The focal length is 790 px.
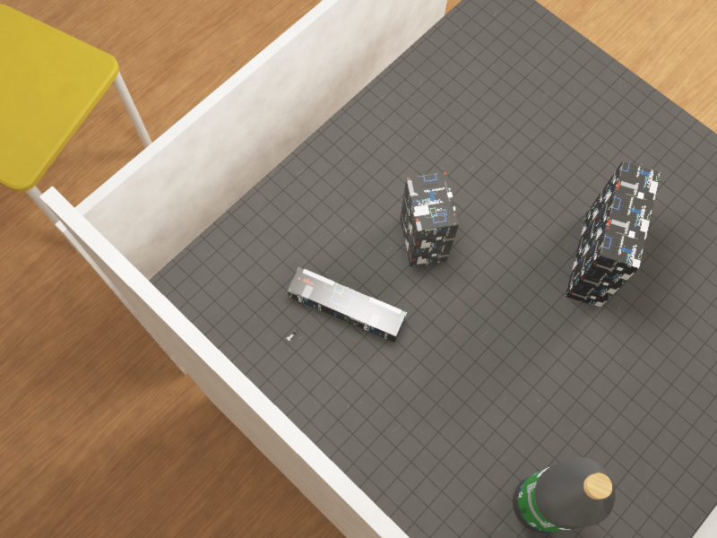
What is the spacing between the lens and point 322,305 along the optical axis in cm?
131.5

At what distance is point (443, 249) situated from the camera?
132.7cm

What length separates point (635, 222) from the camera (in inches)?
47.27

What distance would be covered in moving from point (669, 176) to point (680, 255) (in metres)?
0.158

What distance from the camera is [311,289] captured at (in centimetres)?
132.2

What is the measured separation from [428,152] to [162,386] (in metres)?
1.163

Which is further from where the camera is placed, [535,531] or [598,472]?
[535,531]

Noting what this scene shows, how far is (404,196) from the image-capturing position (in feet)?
4.308

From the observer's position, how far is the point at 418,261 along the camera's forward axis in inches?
53.52

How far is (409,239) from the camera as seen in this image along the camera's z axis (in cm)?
133.8

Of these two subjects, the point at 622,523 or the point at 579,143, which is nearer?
the point at 622,523

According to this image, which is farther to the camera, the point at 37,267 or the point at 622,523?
the point at 37,267

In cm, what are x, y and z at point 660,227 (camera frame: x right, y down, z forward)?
(54.3, -7.5, 141.4)

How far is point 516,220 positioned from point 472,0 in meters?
0.486

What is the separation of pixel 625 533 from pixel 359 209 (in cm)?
69.2

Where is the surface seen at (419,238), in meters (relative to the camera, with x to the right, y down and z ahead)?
(0.098, -0.050, 1.259)

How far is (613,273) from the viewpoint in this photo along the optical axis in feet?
4.009
